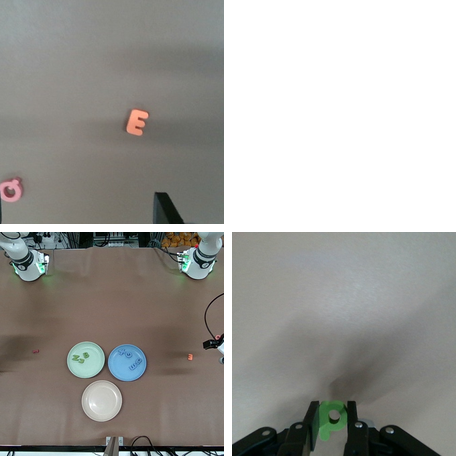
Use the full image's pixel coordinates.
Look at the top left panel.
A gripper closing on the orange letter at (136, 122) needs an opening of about 22 mm.
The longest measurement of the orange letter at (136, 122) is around 33 mm.
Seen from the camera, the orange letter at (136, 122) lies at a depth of 324 mm.
